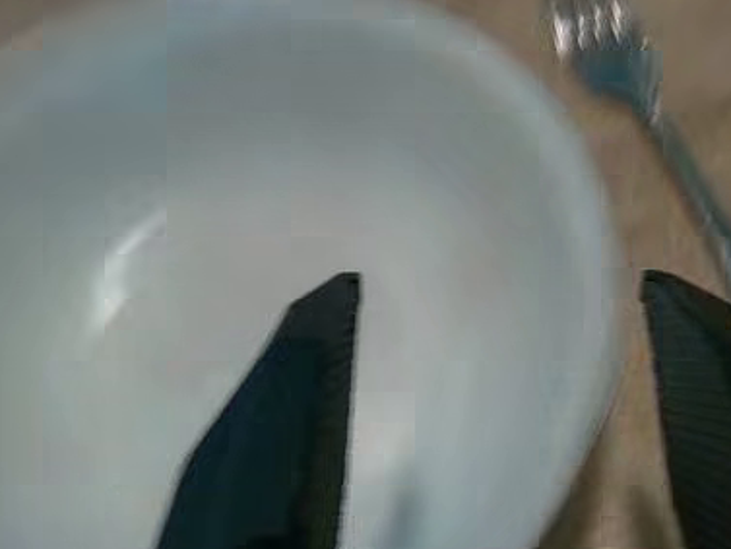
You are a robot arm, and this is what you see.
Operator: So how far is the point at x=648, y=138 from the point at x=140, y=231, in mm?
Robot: 129
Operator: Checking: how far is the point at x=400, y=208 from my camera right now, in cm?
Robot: 18.4
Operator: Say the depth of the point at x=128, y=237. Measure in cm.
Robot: 19.7
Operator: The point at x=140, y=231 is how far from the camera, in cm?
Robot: 19.8
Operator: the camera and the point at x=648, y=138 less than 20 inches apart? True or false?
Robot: true
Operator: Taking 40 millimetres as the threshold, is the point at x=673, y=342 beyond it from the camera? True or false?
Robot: true
